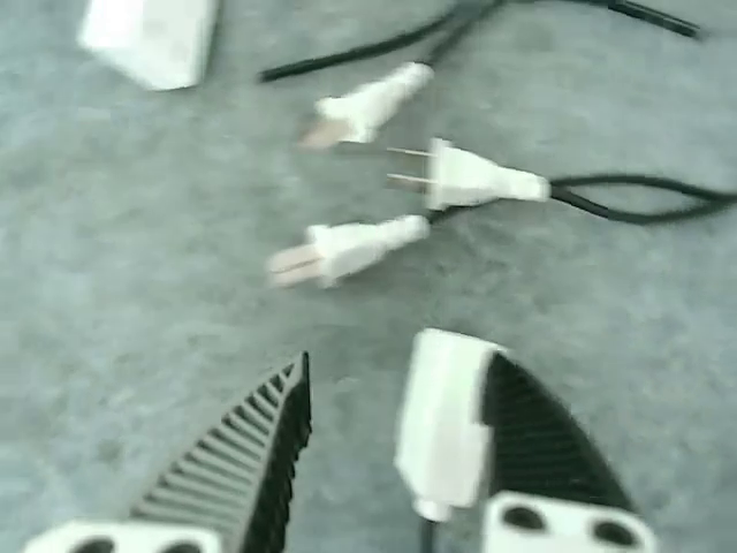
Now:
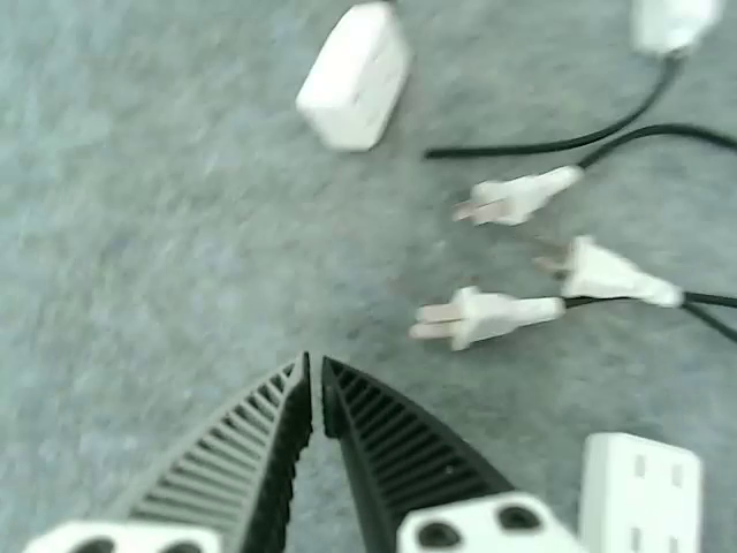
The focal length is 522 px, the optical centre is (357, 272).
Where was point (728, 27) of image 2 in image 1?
out of view
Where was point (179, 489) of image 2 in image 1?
on the gripper
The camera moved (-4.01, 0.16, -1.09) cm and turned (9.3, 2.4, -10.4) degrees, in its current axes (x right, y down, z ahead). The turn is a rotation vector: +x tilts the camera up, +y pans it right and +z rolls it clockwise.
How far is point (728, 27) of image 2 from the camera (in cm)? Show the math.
Same point in image 1: out of view, so can't triangulate
Estimated depth ≈ 18.2 cm
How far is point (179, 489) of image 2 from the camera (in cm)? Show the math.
Same point in image 1: it moves with the camera, so can't triangulate
Estimated depth ≈ 8.4 cm
